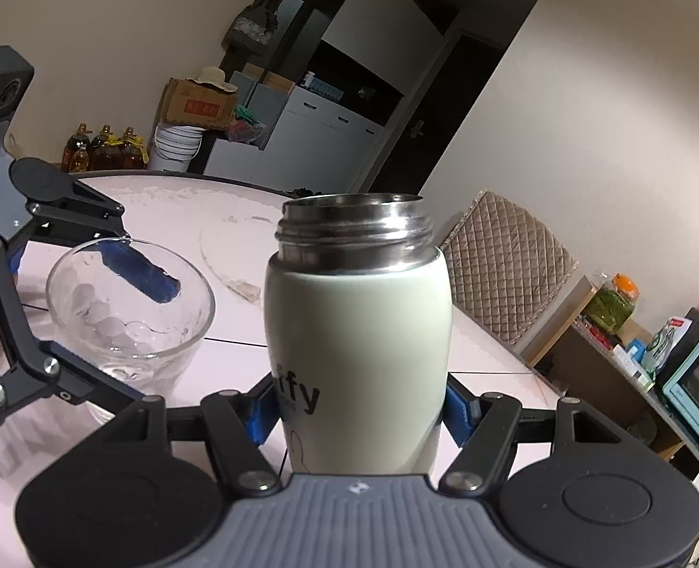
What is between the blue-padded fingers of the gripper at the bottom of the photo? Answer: A pale bottle with a metal neck
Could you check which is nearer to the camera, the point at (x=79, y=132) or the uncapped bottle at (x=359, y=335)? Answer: the uncapped bottle at (x=359, y=335)
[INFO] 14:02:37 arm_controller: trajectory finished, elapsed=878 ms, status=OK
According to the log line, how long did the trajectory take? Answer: The trajectory took 878 ms.
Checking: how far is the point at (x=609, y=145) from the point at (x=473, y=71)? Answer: 2.13 m
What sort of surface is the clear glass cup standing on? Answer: A white tabletop
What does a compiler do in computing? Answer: A compiler translates source code written in a programming language into another form, such as machine code, that a computer can run.
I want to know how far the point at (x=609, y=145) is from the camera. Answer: 0.96 m
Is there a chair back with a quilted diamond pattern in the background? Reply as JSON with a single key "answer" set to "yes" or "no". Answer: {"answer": "yes"}
